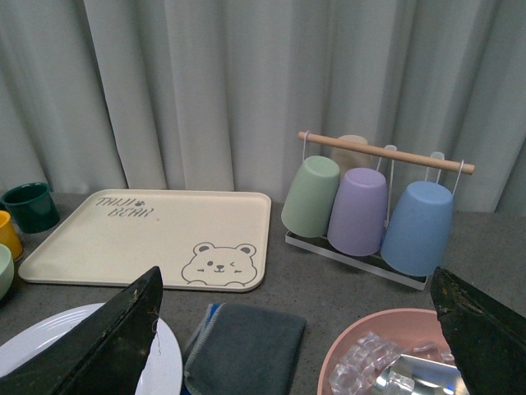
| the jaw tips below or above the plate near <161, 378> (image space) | above |
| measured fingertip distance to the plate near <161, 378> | 31.2 centimeters |
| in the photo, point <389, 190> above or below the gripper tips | above |
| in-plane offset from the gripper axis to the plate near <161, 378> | 11.5 centimeters to the left and 26.1 centimeters down |
